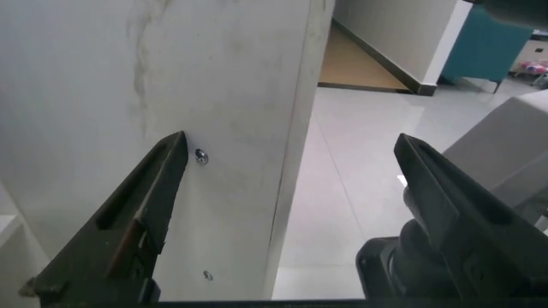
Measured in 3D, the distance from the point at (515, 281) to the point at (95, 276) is 9.7 centimetres.
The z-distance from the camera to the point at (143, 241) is 8.1 centimetres.
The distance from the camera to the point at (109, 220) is 7.9 centimetres.
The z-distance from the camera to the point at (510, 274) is 6.6 centimetres.
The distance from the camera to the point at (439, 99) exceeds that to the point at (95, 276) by 194.0 centimetres.
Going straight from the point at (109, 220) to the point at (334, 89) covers 194.6 centimetres.
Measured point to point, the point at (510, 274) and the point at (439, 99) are 230.3 centimetres apart.
